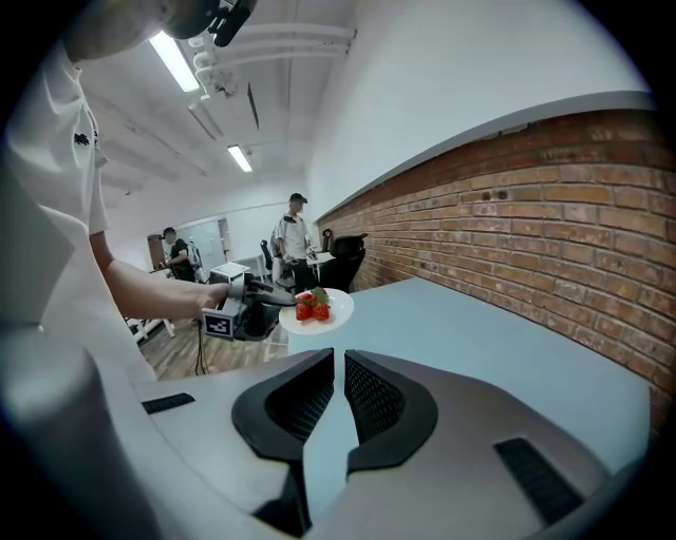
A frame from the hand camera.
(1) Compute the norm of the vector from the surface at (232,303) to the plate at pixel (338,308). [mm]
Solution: As the crow flies, the surface at (232,303) to the plate at pixel (338,308) is 200 mm.
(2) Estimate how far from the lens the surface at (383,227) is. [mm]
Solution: From the lens, the surface at (383,227) is about 1255 mm away.
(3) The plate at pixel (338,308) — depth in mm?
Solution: The plate at pixel (338,308) appears at a camera distance of 312 mm.
